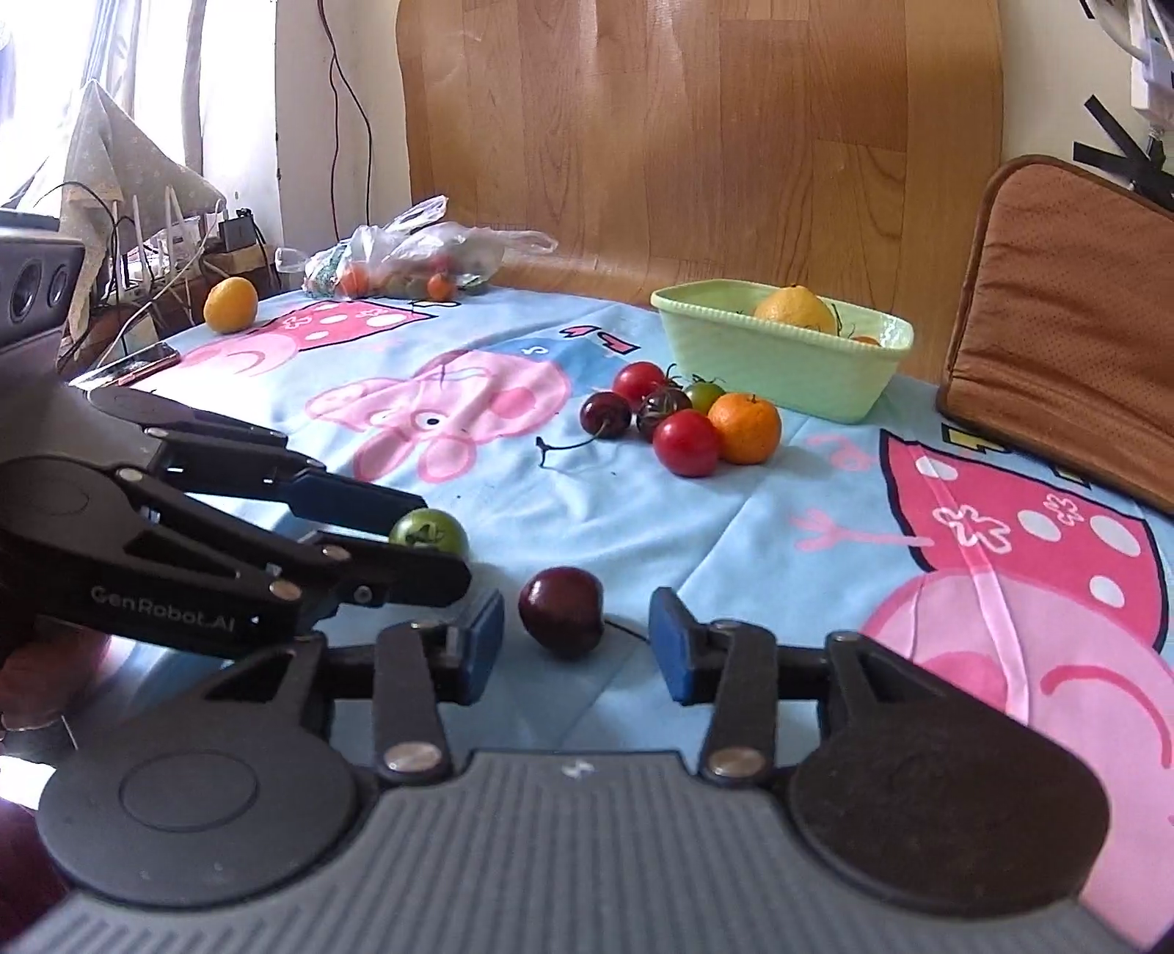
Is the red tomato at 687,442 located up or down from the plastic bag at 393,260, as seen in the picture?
down

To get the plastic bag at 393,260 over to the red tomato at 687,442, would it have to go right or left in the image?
right

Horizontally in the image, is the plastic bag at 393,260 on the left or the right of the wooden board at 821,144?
left

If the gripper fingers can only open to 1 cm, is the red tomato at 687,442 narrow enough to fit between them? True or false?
false

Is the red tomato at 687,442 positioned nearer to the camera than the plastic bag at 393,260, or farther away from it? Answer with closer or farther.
closer

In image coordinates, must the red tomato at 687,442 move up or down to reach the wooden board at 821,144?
up

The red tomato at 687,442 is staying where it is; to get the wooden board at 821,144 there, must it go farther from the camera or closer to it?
closer

